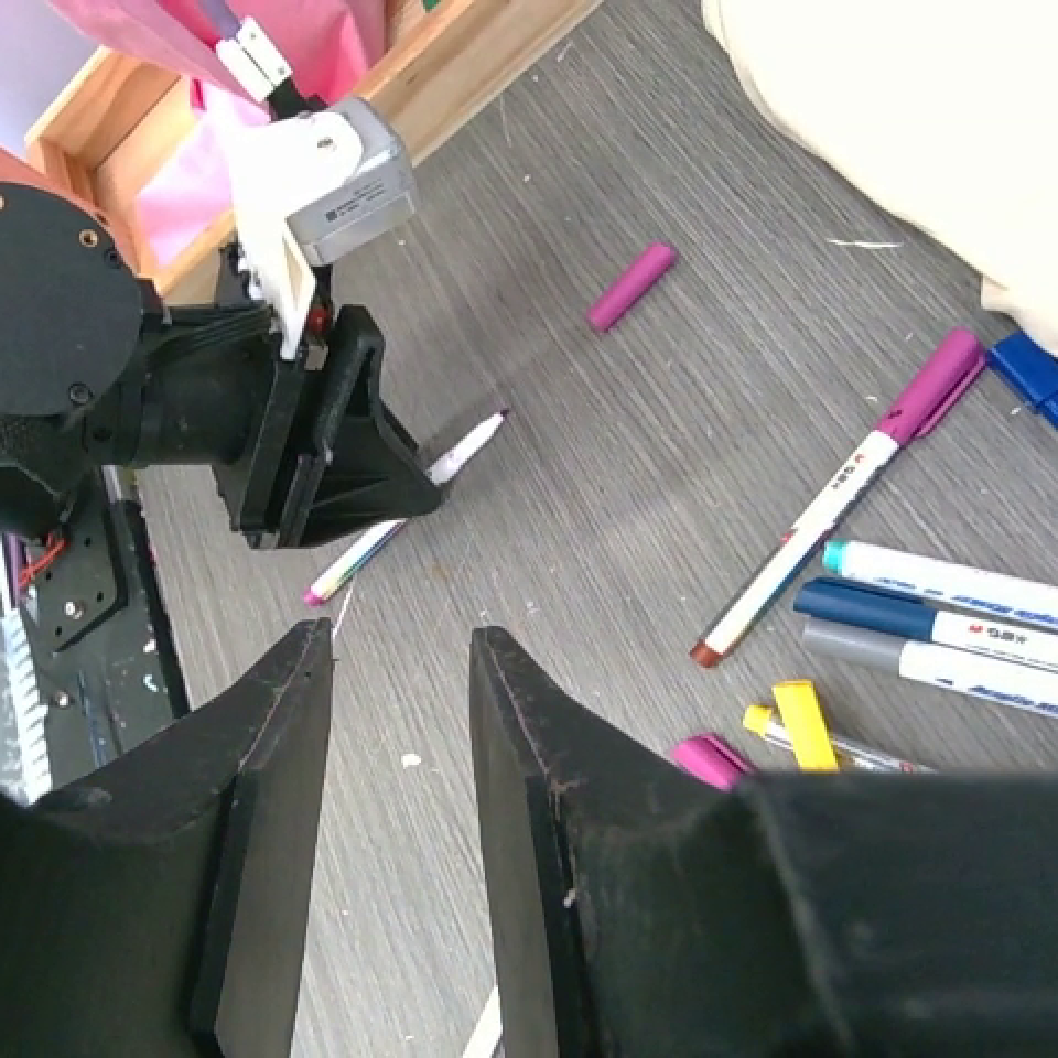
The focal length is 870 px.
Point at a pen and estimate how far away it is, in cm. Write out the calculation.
Pixel: (959, 358)
Edges: (709, 666), (975, 340)
Apparent size = √((975 − 709)² + (666 − 340)²) = 421 px
Real size ≈ 13.8 cm
Distance = focal length × real size / apparent size = 870 × 13.8 / 421 = 28.5 cm
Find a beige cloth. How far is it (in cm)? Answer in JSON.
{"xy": [975, 115], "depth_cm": 26.5}
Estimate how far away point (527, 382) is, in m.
0.386
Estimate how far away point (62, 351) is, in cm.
20.7
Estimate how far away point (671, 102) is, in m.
0.377
